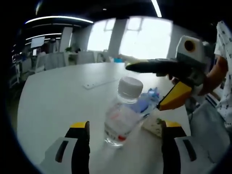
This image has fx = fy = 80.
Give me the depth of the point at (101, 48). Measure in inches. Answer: 125.6 in
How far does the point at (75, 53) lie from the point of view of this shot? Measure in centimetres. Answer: 253.0 cm
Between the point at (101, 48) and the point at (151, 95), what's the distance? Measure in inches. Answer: 141.6 in
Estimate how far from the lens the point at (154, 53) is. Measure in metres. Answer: 2.177 m
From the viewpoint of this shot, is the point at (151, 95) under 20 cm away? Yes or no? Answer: No
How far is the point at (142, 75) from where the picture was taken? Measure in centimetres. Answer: 92.2 cm
